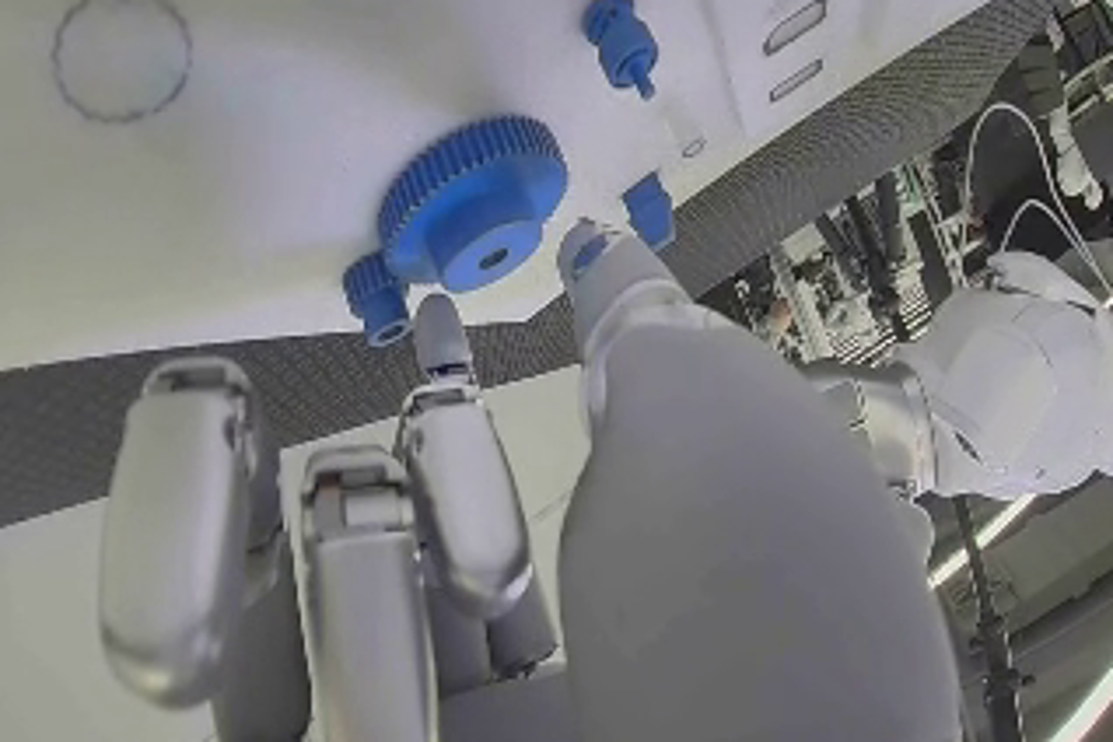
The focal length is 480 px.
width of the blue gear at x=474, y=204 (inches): 2
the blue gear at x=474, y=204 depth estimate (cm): 13
